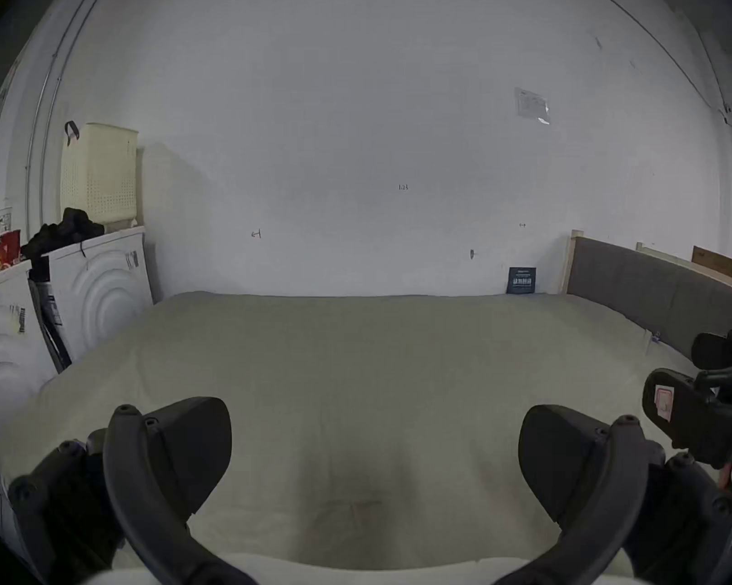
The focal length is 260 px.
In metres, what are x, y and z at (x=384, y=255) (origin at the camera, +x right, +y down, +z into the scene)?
(0.079, -0.162, 1.105)

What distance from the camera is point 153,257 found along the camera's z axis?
1070 mm

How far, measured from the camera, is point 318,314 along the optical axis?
90.6 centimetres

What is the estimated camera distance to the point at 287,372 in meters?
0.564

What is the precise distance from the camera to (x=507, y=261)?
1130 millimetres

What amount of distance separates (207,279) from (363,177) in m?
0.880

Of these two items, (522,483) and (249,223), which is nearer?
(522,483)

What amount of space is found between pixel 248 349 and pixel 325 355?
21.9 cm

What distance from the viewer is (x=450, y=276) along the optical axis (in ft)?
3.755

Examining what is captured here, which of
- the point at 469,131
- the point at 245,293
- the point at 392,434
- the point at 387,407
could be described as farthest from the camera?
the point at 245,293

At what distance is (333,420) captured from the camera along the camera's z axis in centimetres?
43.4

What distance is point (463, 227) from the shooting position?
1.076 meters

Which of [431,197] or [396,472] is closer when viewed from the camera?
[396,472]

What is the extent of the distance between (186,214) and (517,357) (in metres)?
1.442

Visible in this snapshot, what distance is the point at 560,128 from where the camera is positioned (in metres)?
0.900

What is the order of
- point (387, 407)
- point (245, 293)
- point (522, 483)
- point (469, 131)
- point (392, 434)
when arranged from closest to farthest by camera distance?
point (522, 483)
point (392, 434)
point (387, 407)
point (469, 131)
point (245, 293)

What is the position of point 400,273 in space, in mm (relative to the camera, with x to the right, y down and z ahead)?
(152, -83, 1133)

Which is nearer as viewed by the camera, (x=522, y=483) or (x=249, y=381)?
(x=522, y=483)

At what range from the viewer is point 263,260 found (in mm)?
1100

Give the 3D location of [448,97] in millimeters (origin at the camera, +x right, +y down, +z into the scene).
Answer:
(352, -855, 880)

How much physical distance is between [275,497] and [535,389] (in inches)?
21.61

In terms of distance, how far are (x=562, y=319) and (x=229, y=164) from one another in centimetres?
151.7

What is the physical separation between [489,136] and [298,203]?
0.915m
